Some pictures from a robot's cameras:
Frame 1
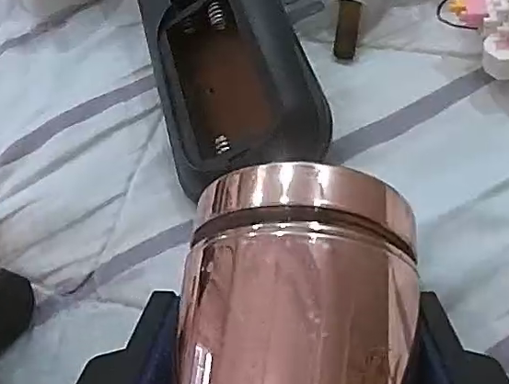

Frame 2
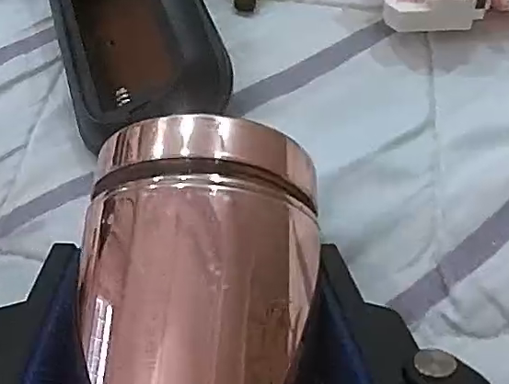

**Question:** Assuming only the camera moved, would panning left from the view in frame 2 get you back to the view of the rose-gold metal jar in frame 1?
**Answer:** yes

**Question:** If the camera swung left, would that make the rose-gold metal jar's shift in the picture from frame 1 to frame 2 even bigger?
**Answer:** no

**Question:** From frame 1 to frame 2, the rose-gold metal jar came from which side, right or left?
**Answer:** right

